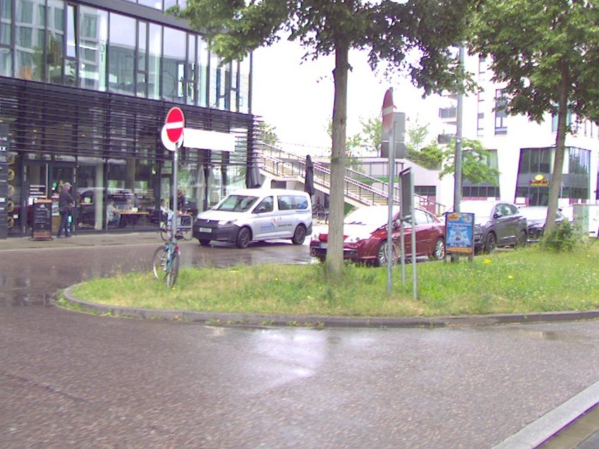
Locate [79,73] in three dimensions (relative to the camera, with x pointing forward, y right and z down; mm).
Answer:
(22156, -8159, -5416)

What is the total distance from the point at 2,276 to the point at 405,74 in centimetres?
815

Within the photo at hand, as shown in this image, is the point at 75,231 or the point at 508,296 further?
the point at 75,231

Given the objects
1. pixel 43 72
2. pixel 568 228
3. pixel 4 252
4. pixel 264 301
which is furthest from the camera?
pixel 43 72

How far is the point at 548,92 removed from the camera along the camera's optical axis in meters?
18.9

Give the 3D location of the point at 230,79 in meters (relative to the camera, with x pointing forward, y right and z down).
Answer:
(27.10, -3.00, -6.12)

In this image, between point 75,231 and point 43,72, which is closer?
point 75,231

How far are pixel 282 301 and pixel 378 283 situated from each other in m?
2.16

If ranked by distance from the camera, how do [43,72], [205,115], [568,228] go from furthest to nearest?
[205,115] > [43,72] > [568,228]

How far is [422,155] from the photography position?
73.9 meters

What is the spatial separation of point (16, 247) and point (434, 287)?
1125 cm

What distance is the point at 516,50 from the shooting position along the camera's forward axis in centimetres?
1798

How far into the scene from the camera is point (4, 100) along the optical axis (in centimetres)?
1833

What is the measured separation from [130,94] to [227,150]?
15.6ft

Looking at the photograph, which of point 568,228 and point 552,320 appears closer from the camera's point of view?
point 552,320

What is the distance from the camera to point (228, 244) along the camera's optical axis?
20.2 meters

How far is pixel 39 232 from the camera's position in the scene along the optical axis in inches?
727

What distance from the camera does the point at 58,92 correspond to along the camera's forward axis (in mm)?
20172

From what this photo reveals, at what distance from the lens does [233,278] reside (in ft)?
37.3

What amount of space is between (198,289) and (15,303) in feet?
9.03

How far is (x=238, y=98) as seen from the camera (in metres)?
27.4

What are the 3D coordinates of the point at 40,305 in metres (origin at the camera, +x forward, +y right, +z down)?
(8.31, -3.61, 1.11)

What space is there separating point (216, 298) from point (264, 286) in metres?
1.19
